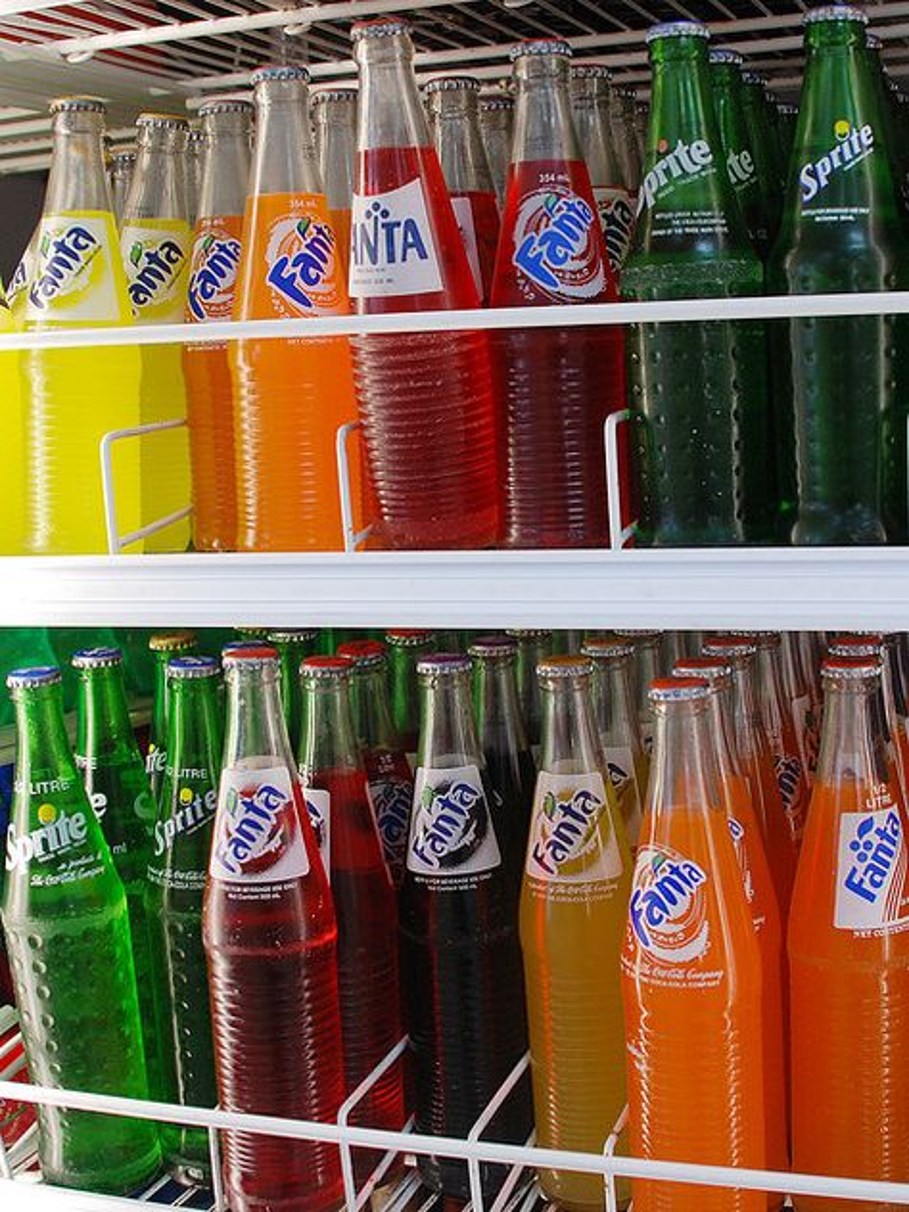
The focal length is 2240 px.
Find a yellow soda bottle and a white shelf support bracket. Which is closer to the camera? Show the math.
Yellow soda bottle: pixel (574, 936), depth ≈ 108.3 cm
White shelf support bracket: pixel (616, 478), depth ≈ 97.8 cm
Depths: 97.8 < 108.3
Closer: white shelf support bracket
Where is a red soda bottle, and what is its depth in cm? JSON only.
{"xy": [417, 275], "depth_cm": 103.0}
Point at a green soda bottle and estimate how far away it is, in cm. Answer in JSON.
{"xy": [185, 906], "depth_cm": 114.6}
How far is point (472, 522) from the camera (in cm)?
104.0
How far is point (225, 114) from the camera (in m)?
1.129
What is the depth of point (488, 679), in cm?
114.3
